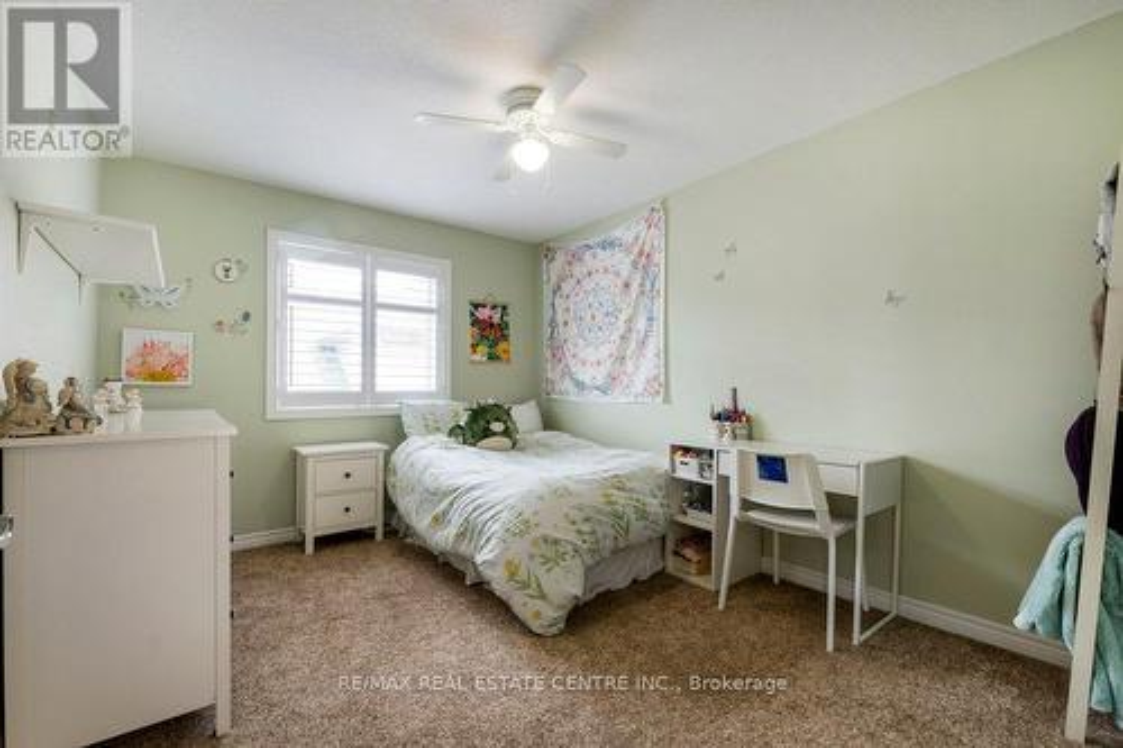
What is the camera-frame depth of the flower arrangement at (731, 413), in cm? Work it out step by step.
Edge pixels: (733, 387), (733, 441)
True span across the line of sight ≈ 31.5 cm
Span in the image = 441 − 387 = 54 px
Focal length ≈ 500 px
Depth = focal length × true span ÷ span in the image = 500 × 31.5 ÷ 54 = 291.7 cm
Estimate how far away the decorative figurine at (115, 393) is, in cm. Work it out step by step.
Edge pixels: (113, 378), (113, 412)
True span across the line of sight ≈ 12.9 cm
Span in the image = 412 − 378 = 34 px
Depth = focal length × true span ÷ span in the image = 500 × 12.9 ÷ 34 = 189.7 cm
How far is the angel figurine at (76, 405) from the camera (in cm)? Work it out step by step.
Edge pixels: (72, 376), (72, 434)
True span across the line of sight ≈ 16.0 cm
Span in the image = 434 − 376 = 58 px
Depth = focal length × true span ÷ span in the image = 500 × 16.0 ÷ 58 = 137.9 cm
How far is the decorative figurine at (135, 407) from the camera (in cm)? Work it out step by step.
Edge pixels: (134, 387), (133, 431)
True span across the line of sight ≈ 14.9 cm
Span in the image = √((134 − 133)² + (431 − 387)²) = 44 px
Depth = focal length × true span ÷ span in the image = 500 × 14.9 ÷ 44 = 169.3 cm
